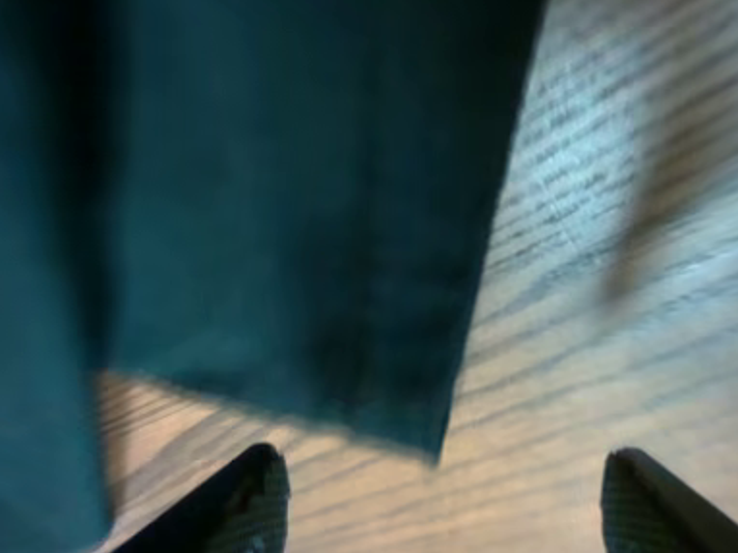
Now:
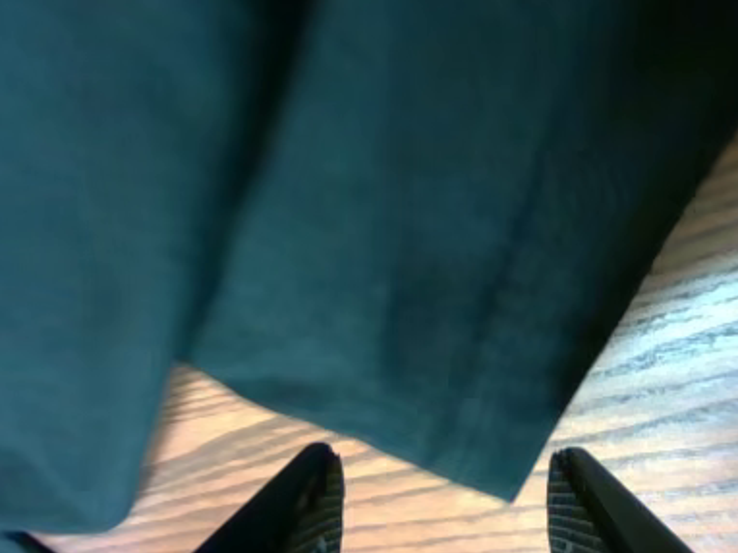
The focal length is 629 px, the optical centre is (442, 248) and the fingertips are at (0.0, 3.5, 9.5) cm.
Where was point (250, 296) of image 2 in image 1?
[146, 292]
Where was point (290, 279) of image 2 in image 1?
[181, 268]
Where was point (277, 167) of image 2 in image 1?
[131, 154]
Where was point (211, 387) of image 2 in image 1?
[145, 393]
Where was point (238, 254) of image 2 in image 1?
[129, 250]
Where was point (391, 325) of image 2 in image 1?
[284, 300]
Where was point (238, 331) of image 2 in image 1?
[144, 330]
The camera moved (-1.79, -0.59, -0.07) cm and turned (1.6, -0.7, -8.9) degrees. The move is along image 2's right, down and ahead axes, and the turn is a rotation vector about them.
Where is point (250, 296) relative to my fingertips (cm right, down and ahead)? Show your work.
Match in image 1: (146, 292)
Lens distortion: small
With the camera's turn undone = (146, 292) rotated by (-1.6, 0.7, 8.9) degrees = (150, 264)
Shift in x = 150 - 250 = -100 px
Pixels from centre = 150 - 442 = -292 px
Depth = (focal length * move right - pixels from centre * move ahead) / shift = (629 * (-1.79) - (-292) * (-0.07)) / (-100) = (-1125.91 - 20.44) / (-100) = -1146.35 / (-100) = 11.5 cm
Right of the camera = (x - centre x) * depth / focal length = (250 - 442) * 11.5 / 629 = -3.5 cm
Down from the camera = (y - centre y) * depth / focal length = (296 - 248) * 11.5 / 629 = 0.9 cm
From the fingertips = (right, down, depth) - fingertips = (-3.5, 0.9, 11.5) - (0.0, 3.5, 9.5) = (-3.5, -2.6, 2.0) cm
Between the fingers? no
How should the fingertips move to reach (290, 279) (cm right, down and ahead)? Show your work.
Match in image 1: (181, 268)
Lens distortion: small
With the camera's turn undone = (181, 268) rotated by (-1.6, 0.7, 8.9) degrees = (189, 246)
Shift in x = 189 - 290 = -101 px
Pixels from centre = 189 - 442 = -253 px
Depth = (focal length * move right - pixels from centre * move ahead) / shift = (629 * (-1.79) - (-253) * (-0.07)) / (-101) = (-1125.91 - 17.71) / (-101) = -1143.62 / (-101) = 11.3 cm
Right of the camera = (x - centre x) * depth / focal length = (290 - 442) * 11.3 / 629 = -2.7 cm
Down from the camera = (y - centre y) * depth / focal length = (279 - 248) * 11.3 / 629 = 0.6 cm
From the fingertips = (right, down, depth) - fingertips = (-2.7, 0.6, 11.3) - (0.0, 3.5, 9.5) = (-2.7, -2.9, 1.8) cm
Between the fingers? no
